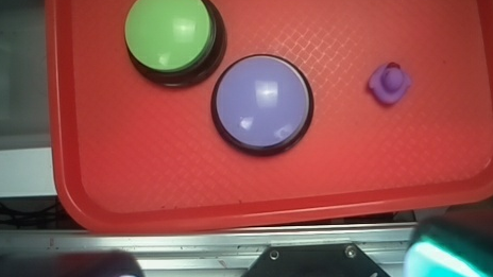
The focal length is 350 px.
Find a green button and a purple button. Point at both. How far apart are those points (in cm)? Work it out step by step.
Green button: pixel (172, 31), depth ≈ 28.2 cm
Purple button: pixel (261, 103), depth ≈ 28.3 cm
Gap across the image ≈ 9.4 cm
Depth gap = 28.3 - 28.2 = 0.1 cm
Straight-line distance = √(gap across the image² + depth gap²) = √(9.4² + 0.1²) = 9.4 cm
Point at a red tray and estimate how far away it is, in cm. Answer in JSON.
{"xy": [98, 190], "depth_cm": 30.8}
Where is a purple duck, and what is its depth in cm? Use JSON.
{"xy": [390, 83], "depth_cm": 29.0}
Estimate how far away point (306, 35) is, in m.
0.316
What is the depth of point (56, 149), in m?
0.300
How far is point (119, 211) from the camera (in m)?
0.307
